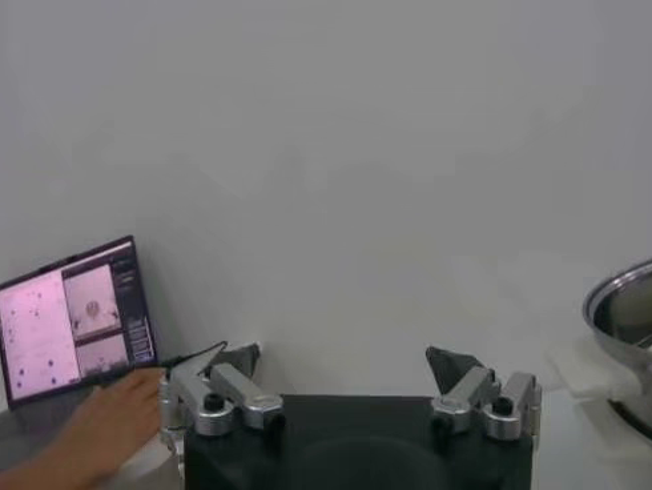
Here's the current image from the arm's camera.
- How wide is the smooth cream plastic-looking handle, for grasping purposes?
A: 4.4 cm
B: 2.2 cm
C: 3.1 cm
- A
